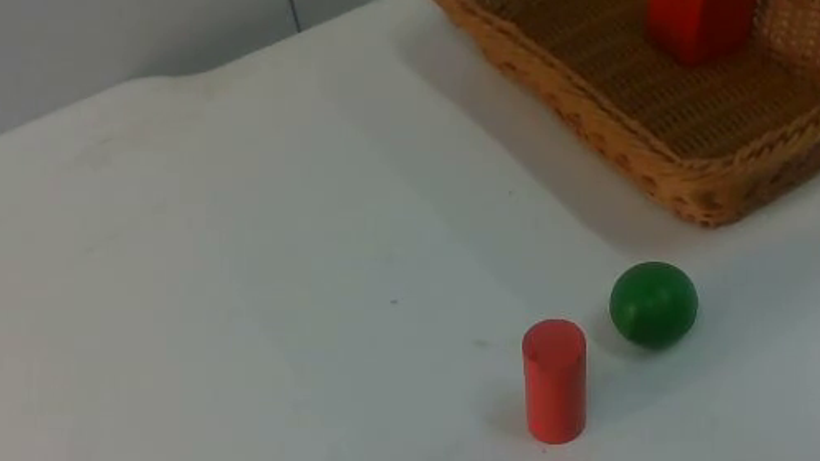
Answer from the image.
The position of the basket at (710, 181), relative to the cylinder at (554, 382) in the camera's left/right, up/down and forward/back directions, is 8.3 cm right, 10.3 cm up and 6.0 cm forward.
For the basket at (710, 181) versus the ball at (652, 303) in the camera frame, the vertical direction is up.
To be horizontally centred in the photo, the ball at (652, 303) would need to move left.
